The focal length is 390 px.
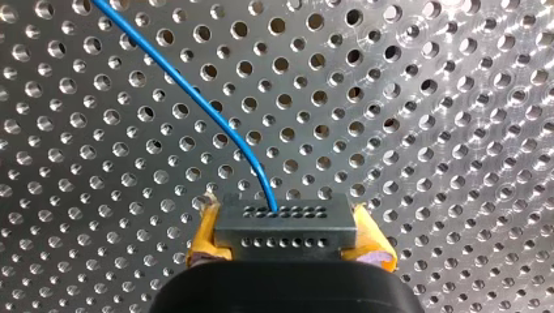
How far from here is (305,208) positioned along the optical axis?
0.126m

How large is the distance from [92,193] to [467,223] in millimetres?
239

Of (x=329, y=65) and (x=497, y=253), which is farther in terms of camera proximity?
(x=497, y=253)

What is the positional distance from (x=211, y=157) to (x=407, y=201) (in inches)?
4.95

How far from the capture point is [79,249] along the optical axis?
263 mm

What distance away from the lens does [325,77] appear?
217mm

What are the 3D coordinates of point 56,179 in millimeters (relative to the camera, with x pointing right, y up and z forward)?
(-136, -7, 243)

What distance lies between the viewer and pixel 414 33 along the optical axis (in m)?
0.209

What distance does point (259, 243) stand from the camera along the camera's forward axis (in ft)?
0.383

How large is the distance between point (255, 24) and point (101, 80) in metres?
0.093

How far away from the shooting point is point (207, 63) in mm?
214

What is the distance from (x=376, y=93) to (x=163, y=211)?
0.149 metres

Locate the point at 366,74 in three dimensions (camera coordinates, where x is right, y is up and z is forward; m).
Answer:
(0.048, 0.051, 0.216)

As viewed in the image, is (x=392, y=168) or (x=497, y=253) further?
(x=497, y=253)

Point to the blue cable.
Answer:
[196, 98]

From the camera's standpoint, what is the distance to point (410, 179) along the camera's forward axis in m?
0.240

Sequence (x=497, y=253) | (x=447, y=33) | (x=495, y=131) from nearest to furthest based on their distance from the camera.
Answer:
(x=447, y=33), (x=495, y=131), (x=497, y=253)

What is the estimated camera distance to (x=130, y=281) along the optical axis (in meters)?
0.272

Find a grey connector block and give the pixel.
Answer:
[284,227]
